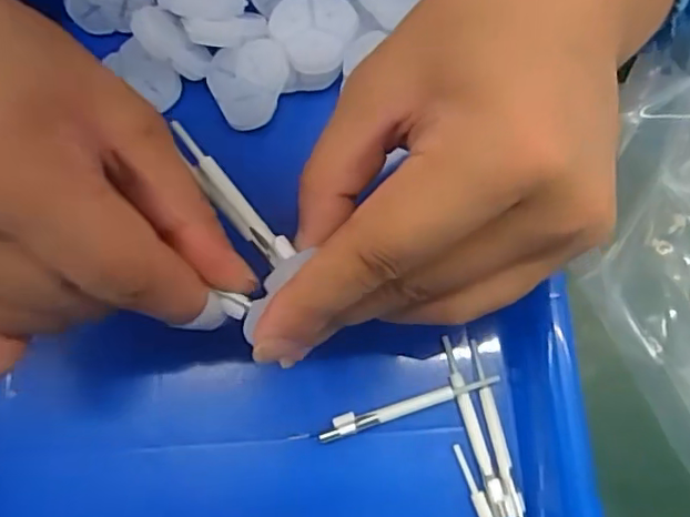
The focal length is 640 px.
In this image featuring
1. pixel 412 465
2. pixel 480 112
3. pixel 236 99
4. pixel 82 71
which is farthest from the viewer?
pixel 236 99

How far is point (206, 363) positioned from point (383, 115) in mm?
154

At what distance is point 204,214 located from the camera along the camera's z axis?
0.202 m

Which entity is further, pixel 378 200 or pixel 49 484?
pixel 49 484

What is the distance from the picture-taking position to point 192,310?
0.196m

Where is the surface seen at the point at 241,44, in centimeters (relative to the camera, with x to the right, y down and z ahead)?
(-4.4, -9.0, 27.3)

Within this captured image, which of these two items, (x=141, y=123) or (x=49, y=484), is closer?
(x=141, y=123)

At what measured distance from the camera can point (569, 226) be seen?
174mm

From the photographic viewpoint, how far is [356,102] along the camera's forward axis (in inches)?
7.77

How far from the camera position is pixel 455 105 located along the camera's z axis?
6.37 inches

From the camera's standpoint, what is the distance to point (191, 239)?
0.196 m

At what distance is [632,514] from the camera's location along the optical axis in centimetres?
23.7

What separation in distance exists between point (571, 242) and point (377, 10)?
5.87 inches

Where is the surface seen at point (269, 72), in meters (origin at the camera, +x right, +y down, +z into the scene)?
(-0.031, -0.076, 0.265)

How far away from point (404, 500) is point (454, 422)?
0.115ft

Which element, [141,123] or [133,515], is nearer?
[141,123]

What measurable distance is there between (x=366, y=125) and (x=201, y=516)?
0.164m

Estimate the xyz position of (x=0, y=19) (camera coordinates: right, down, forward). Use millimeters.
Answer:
(-101, -70, 188)

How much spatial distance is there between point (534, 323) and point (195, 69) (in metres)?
0.172

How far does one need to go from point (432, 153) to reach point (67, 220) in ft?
0.301

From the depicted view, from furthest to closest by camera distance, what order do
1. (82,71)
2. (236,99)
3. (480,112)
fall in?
(236,99) > (82,71) > (480,112)

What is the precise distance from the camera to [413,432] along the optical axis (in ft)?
0.821

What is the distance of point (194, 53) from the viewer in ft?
0.889
